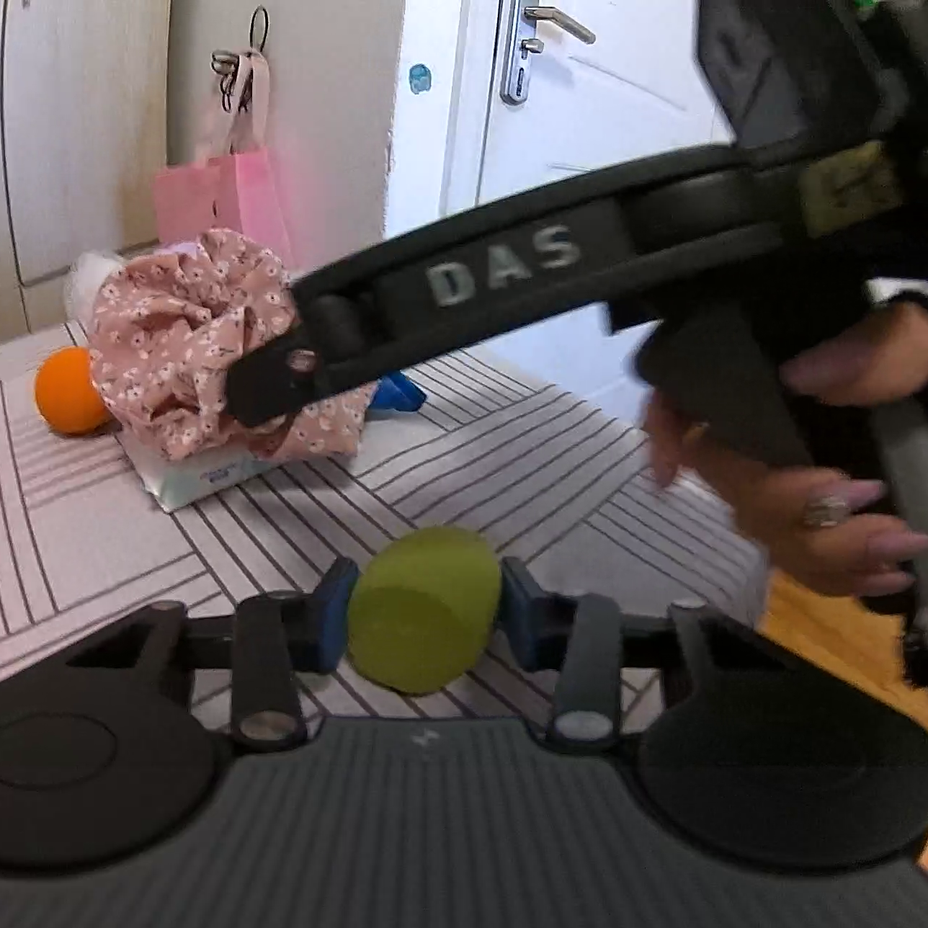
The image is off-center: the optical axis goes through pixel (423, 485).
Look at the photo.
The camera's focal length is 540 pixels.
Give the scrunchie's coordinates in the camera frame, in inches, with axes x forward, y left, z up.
(6.1, 2.9, 0.9)
